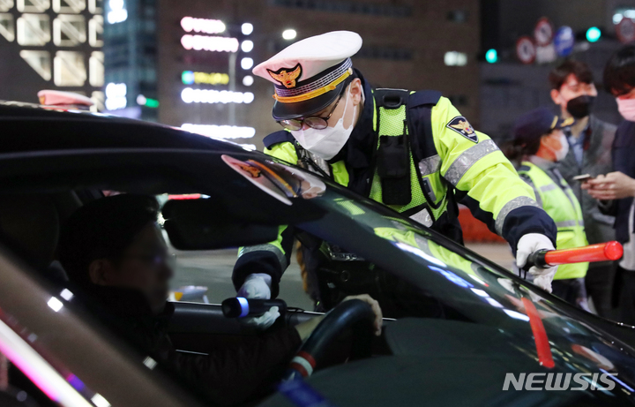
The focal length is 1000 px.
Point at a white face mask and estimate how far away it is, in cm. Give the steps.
Pixel: (326, 137)
Endpoints: (304, 148), (356, 113)
Apparent size = √((356 - 304)² + (148 - 113)²) = 63 px
True size ≈ 16.9 cm
Depth = focal length × true size / apparent size = 1000 × 16.9 / 63 = 268.3 cm
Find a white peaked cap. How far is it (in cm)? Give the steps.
Pixel: (312, 55)
Endpoints: (253, 72), (361, 39)
Apparent size = √((361 - 253)² + (72 - 39)²) = 113 px
True size ≈ 29.7 cm
Depth = focal length × true size / apparent size = 1000 × 29.7 / 113 = 262.8 cm
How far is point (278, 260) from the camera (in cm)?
195.2
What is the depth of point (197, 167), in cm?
186.5
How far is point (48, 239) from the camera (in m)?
1.743
